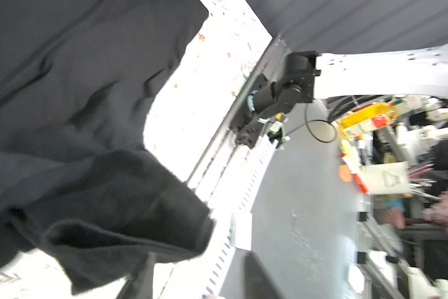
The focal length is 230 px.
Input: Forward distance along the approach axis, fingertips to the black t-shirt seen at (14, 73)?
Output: roughly 20.6 centimetres
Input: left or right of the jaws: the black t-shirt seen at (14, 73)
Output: left
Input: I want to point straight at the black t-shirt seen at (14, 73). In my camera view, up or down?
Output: up
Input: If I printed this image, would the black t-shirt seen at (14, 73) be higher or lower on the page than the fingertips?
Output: higher
